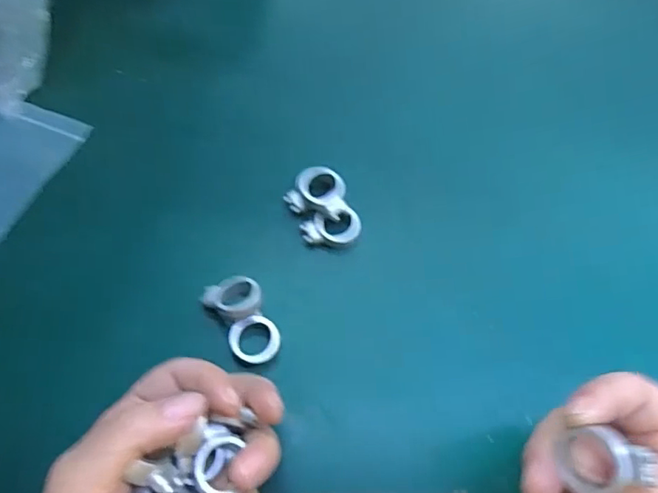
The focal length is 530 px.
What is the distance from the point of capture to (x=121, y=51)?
38.1 centimetres

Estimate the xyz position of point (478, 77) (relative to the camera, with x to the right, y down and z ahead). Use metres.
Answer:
(0.141, -0.159, 0.491)

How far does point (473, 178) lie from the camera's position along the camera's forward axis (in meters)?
0.49

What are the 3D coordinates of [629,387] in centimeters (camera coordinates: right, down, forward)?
(12.1, 5.7, 21.4)

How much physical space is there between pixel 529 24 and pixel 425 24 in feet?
0.32

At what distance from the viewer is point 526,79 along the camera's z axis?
48.3 centimetres

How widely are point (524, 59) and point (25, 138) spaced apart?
1.364ft

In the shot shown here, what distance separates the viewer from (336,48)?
472mm

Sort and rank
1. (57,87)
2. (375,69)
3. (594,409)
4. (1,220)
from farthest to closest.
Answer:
1. (375,69)
2. (57,87)
3. (1,220)
4. (594,409)

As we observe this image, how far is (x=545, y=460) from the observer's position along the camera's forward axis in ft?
0.69

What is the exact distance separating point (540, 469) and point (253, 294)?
0.17 metres

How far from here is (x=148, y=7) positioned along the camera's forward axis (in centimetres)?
39.4

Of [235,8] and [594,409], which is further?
[235,8]

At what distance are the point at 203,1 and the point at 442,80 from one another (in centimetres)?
22.4

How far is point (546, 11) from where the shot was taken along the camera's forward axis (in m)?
0.48

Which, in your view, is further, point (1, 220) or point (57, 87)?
point (57, 87)

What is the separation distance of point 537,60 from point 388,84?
138 mm

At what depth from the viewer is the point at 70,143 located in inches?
13.69

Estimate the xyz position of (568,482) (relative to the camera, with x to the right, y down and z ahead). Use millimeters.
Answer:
(91, 90, 204)

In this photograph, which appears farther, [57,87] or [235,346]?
[57,87]

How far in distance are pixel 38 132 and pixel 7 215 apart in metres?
0.06

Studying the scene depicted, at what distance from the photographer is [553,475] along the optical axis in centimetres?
20.5

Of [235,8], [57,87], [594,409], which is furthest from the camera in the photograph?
[235,8]
